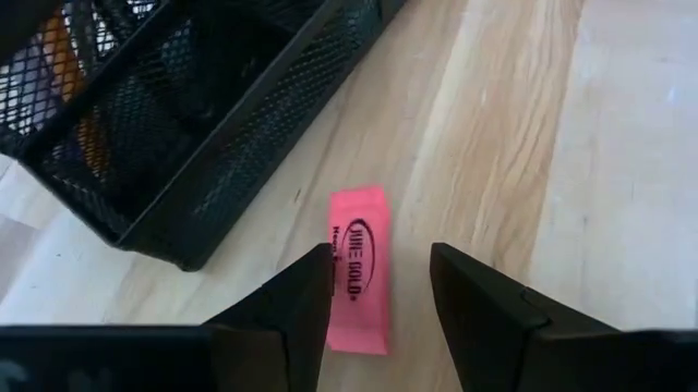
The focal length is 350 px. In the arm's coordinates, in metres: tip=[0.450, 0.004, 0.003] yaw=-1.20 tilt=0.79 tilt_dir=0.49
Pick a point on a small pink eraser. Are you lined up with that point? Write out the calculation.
Small pink eraser: pixel (360, 267)
Going straight down, the gripper lands at: (384, 260)
Gap right in the image ≈ -0.007 m
Gap up in the image ≈ -0.002 m
Image right, in the arm's axes = (cos(yaw), sin(yaw)) = (cos(-1.20), sin(-1.20)) = (0.362, -0.932)
Image up, in the arm's axes = (-sin(yaw), cos(yaw)) = (0.932, 0.362)
Move = gap right * image right + gap up * image up = -0.007 * (0.362, -0.932) + (-0.002) * (0.932, 0.362) = (-0.004, 0.006) m
Target = tip + move = (0.450, 0.004) + (-0.004, 0.006) = (0.446, 0.010) m
Length of the move = sqrt((-0.004)^2 + 0.006^2) = 0.007 m
Lined up (within 0.02 m)? 0.007 < 0.02, so yes
